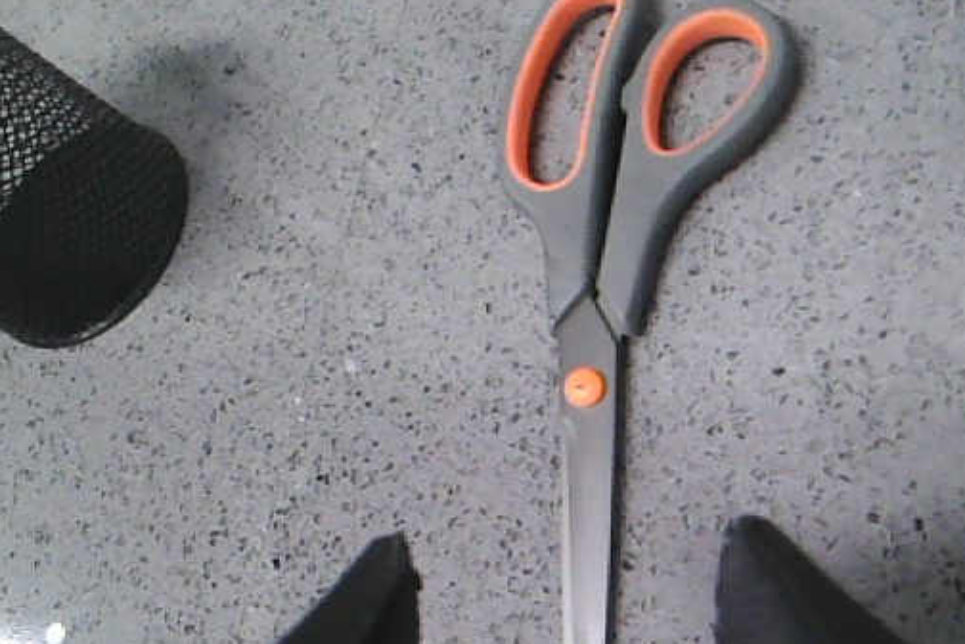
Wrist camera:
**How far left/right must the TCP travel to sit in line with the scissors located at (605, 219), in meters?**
0.010 m to the right

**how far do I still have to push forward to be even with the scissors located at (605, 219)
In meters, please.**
approximately 0.140 m

